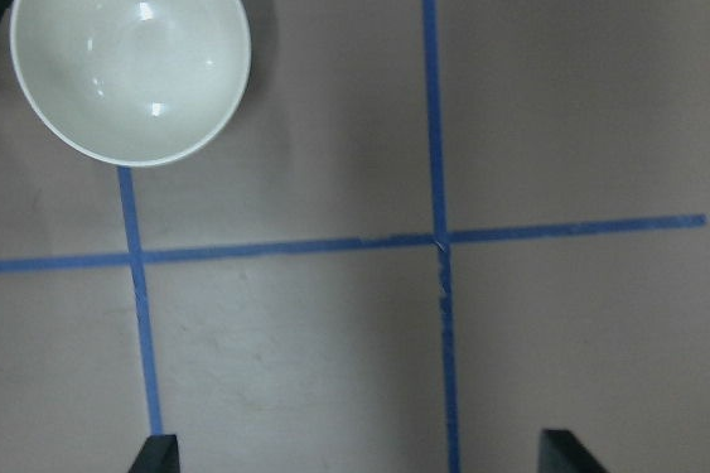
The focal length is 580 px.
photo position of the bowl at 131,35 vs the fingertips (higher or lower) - higher
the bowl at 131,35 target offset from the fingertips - 14.7 cm left, then 17.3 cm up, then 29.5 cm forward
